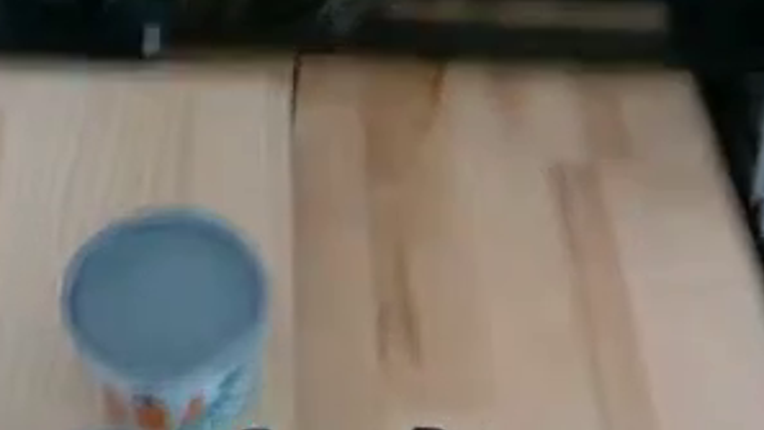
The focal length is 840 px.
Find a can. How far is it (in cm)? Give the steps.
Position in the image: (163, 279)
Edge pixels: (92, 371), (266, 295)
Size in the image = √((266 - 92)² + (371 - 295)²) = 190 px
Real size ≈ 5.9 cm
Distance = focal length · real size / size in the image = 840 · 5.9 / 190 = 26.1 cm
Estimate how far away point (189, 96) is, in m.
0.382
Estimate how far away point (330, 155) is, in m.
0.427
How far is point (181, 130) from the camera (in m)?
0.371
